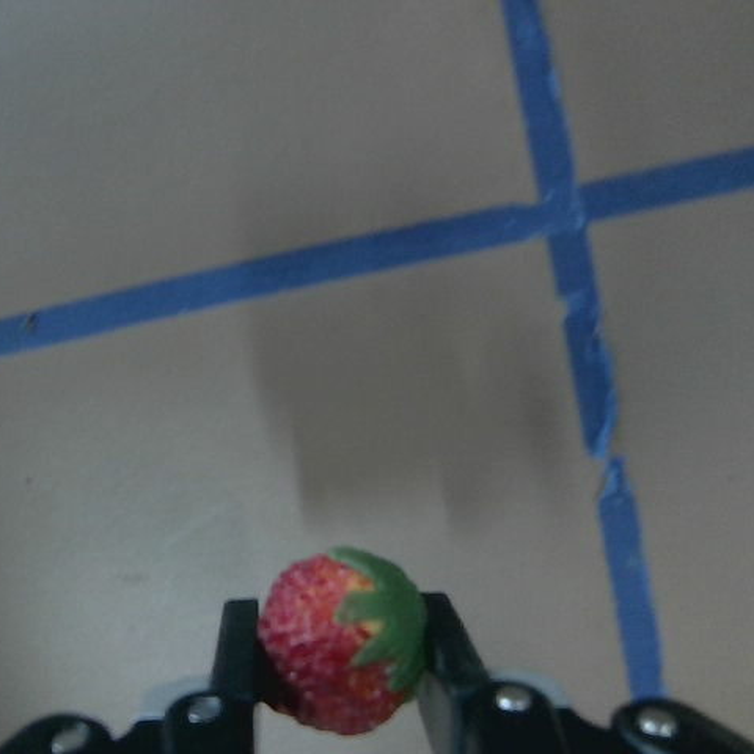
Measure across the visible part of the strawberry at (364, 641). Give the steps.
Real span ≈ 3.1 cm
Edge pixels: (261, 641), (423, 641)
Span in pixels = 423 - 261 = 162 px
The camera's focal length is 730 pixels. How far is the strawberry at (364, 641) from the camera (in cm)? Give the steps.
Depth = focal length · real span / span in pixels = 730 · 3.1 / 162 = 14.0 cm
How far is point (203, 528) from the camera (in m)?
0.193
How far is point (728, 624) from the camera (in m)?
0.184
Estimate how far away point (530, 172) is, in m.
0.176
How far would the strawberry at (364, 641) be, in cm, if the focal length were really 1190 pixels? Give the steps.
Depth = focal length · real span / span in pixels = 1190 · 3.1 / 162 = 22.8 cm
